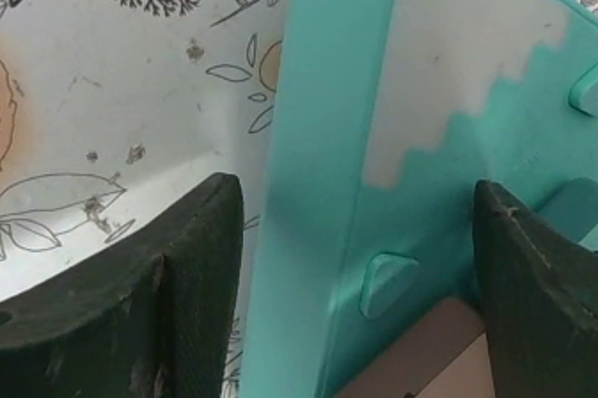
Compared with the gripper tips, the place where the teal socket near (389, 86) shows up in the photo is higher.
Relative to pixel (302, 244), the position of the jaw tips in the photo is higher.
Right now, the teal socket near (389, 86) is 3.7 cm from the gripper tips.
